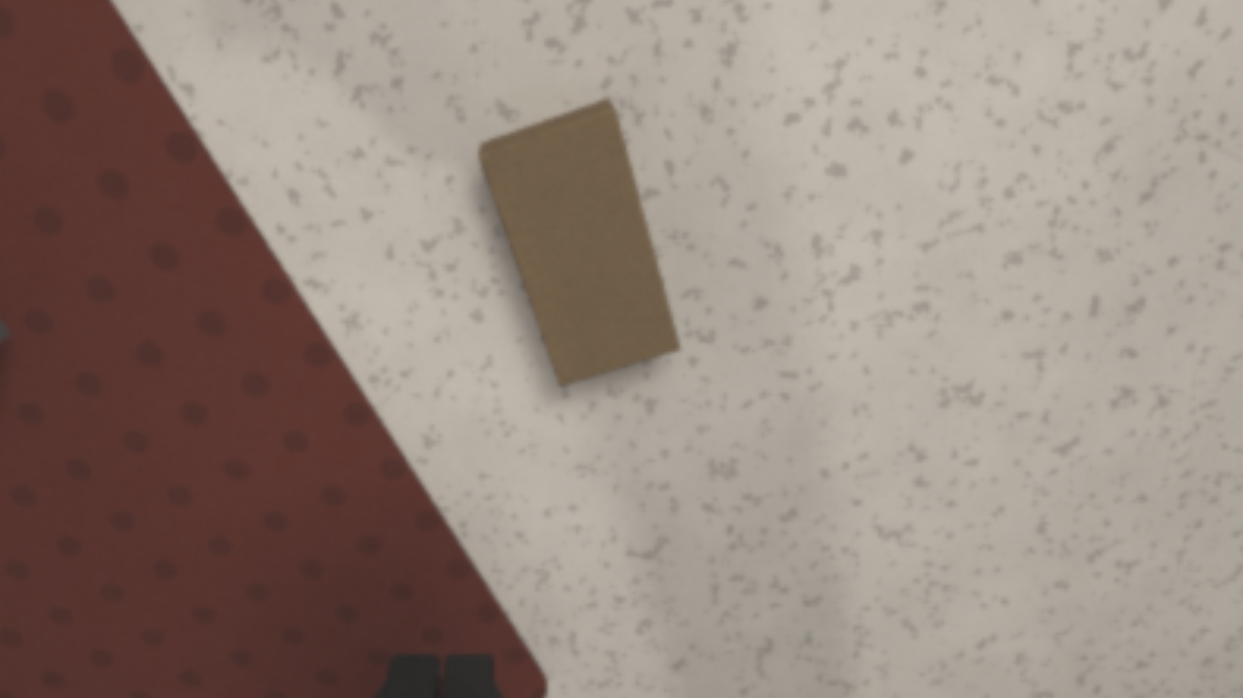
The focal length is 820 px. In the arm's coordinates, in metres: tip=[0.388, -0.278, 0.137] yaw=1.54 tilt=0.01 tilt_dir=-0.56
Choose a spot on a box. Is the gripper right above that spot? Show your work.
Box: pixel (580, 240)
Spot straight below the gripper: (474, 355)
Error right in the image ≈ 0.030 m
Error up in the image ≈ 0.043 m
Image right, in the arm's axes = (cos(yaw), sin(yaw)) = (cos(1.54), sin(1.54)) = (0.031, 1.000)
Image up, in the arm's axes = (-sin(yaw), cos(yaw)) = (-1.000, 0.031)
Move = error right × image right + error up × image up = 0.030 × (0.031, 1.000) + 0.043 × (-1.000, 0.031) = (-0.042, 0.031) m
Target = tip + move = (0.388, -0.278) + (-0.042, 0.031) = (0.346, -0.247) m
Distance to move = √((-0.042)² + 0.031²) = 0.052 m
Lined up (within 0.02 m)? 0.052 ≥ 0.02, so no
